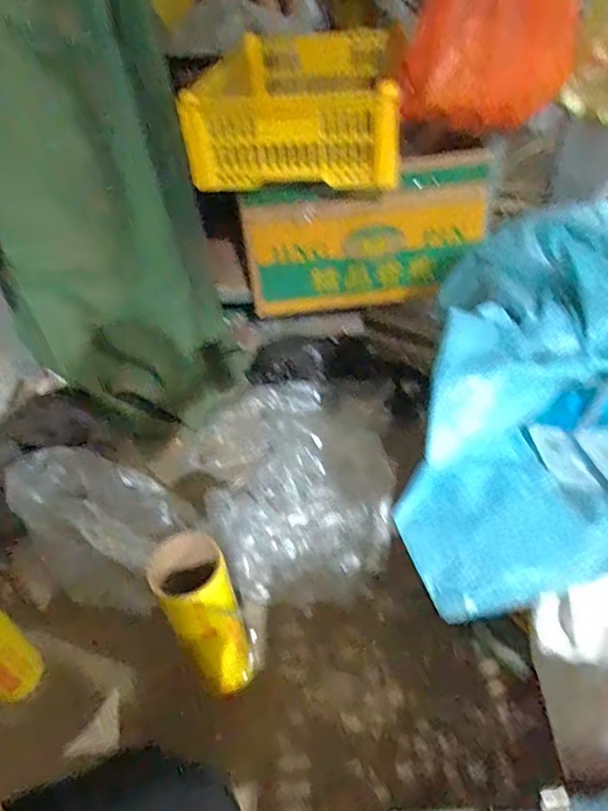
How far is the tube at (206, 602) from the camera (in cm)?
73.9
